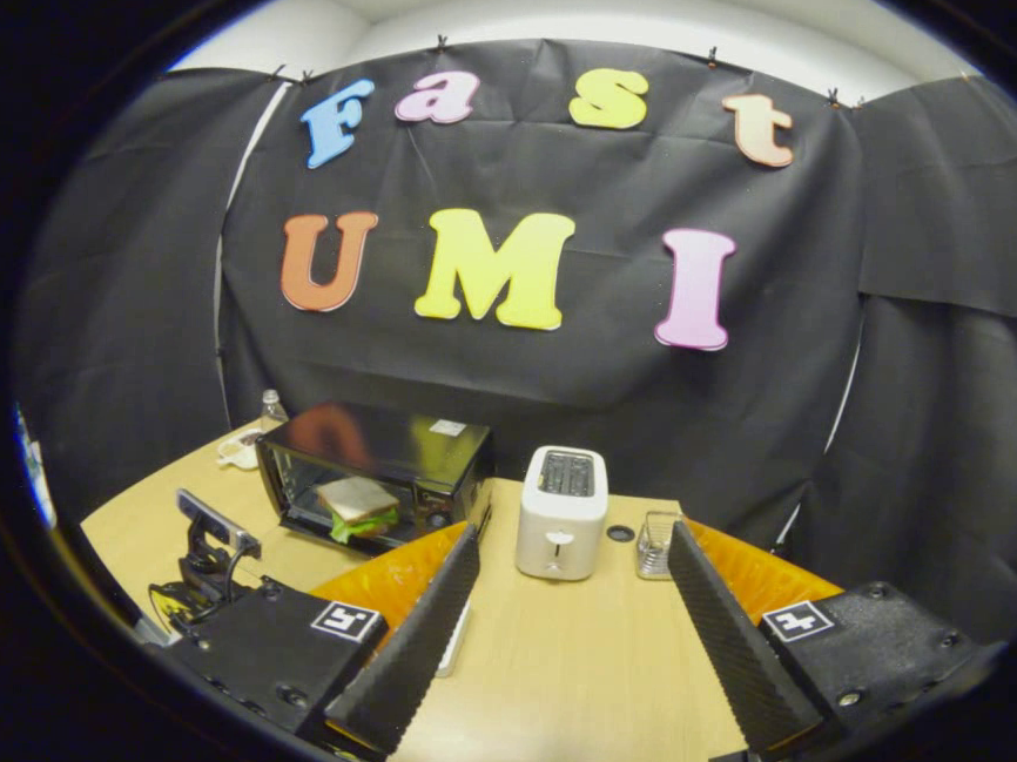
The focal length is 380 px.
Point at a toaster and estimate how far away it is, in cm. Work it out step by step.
Pixel: (563, 514)
Edges: (520, 509), (605, 518)
Size in the image = √((605 - 520)² + (518 - 509)²) = 85 px
Actual size ≈ 11.0 cm
Distance from the camera = focal length × actual size / size in the image = 380 × 11.0 / 85 = 49.2 cm
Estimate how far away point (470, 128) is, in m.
0.699
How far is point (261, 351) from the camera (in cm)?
78.9
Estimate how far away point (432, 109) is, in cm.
68.9
